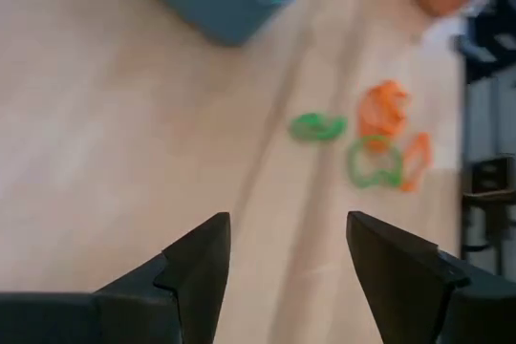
### Say the depth of the blue basket seen at (229, 19). Measure in m. Format: JSON
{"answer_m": 0.20}

### Is the blue basket seen at (229, 19) sitting left or right of the fingertips? Format: JSON
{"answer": "left"}

### Looking at the wrist camera feed, what's the up/down separation between the blue basket seen at (229, 19) and the gripper's pointing line (m)? Format: JSON Use signs: + is up.
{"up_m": 0.08}

